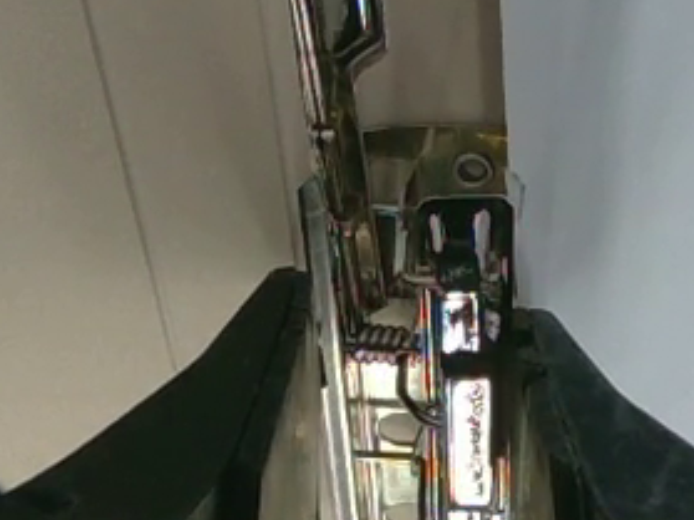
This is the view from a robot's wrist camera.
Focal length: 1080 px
> Point to the metal clip.
(429, 366)
> How far apart, point to point, are point (590, 282) and point (575, 292)?
3 mm
